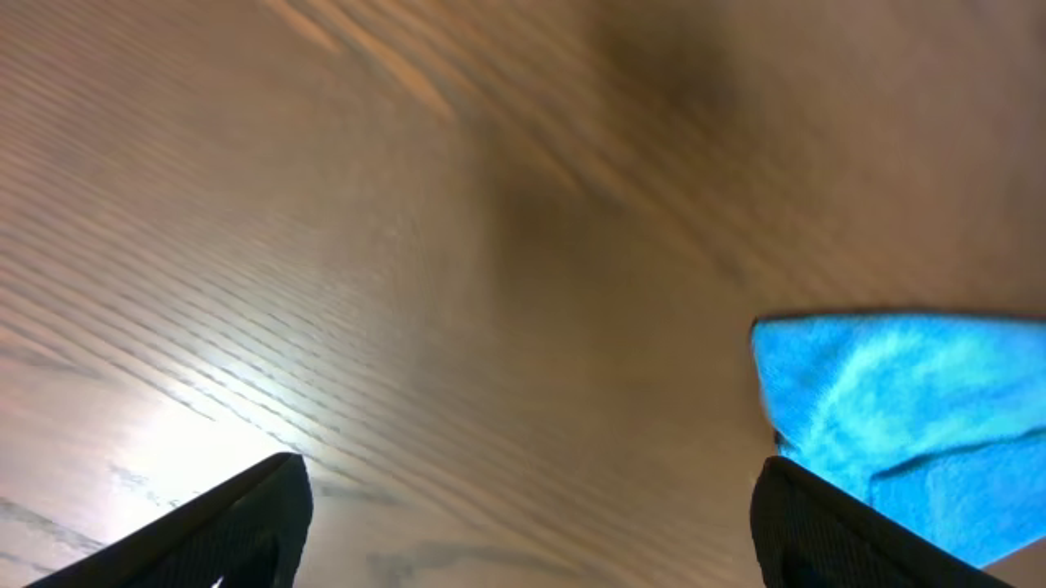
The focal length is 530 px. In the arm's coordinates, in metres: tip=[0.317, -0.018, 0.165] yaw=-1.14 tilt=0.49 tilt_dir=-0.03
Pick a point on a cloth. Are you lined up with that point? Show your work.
Cloth: at (906, 392)
Spot straight below the gripper: (442, 354)
Offset right in the image ≈ 0.280 m
Offset up in the image ≈ -0.026 m
Image right, in the arm's axes = (cos(yaw), sin(yaw)) = (cos(-1.14), sin(-1.14)) = (0.418, -0.909)
Image up, in the arm's axes = (-sin(yaw), cos(yaw)) = (0.909, 0.418)
Move = offset right * image right + offset up * image up = 0.280 * (0.418, -0.909) + (-0.026) * (0.909, 0.418) = (0.093, -0.265) m
Target = tip + move = (0.317, -0.018) + (0.093, -0.265) = (0.410, -0.283) m
Length of the move = sqrt(0.093^2 + (-0.265)^2) = 0.281 m
Lined up (within 0.02 m)? 0.281 >= 0.02, so no
